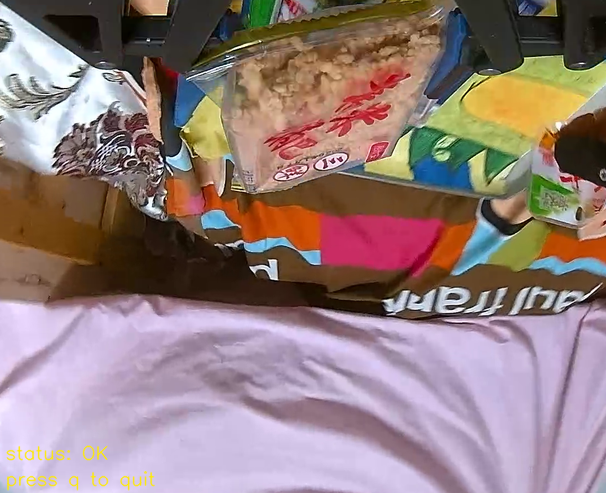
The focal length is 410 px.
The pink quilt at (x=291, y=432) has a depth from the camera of 584 mm.
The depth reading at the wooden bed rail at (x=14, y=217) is 374 mm.
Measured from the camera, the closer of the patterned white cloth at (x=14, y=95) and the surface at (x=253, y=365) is the patterned white cloth at (x=14, y=95).
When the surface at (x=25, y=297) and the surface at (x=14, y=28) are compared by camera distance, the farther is the surface at (x=25, y=297).
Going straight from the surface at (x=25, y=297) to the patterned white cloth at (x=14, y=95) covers 318 mm.
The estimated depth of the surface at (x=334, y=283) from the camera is 581 mm.
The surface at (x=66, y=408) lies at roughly 512 mm from the camera.
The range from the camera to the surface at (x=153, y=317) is 549 mm.
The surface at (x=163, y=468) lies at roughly 540 mm from the camera.
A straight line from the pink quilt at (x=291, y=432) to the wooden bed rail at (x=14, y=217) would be 472 mm long.
